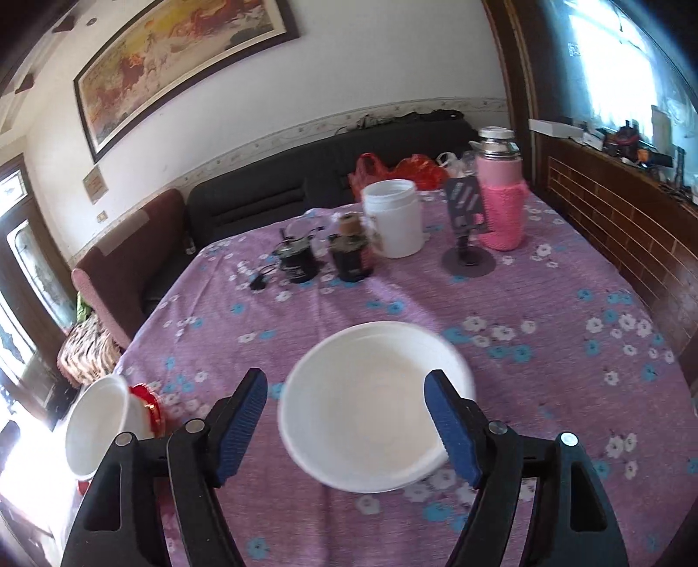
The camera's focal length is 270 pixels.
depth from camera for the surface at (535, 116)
0.821 meters
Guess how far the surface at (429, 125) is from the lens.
1.163 meters
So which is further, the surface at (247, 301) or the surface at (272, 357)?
The surface at (247, 301)
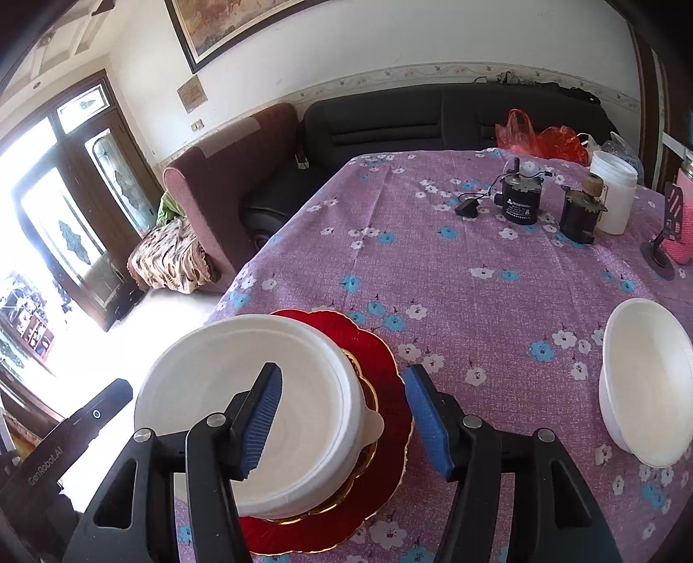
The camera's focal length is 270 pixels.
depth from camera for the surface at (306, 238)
0.395 meters
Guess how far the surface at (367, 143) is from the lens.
1.264 meters
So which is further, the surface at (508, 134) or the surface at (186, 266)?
The surface at (186, 266)
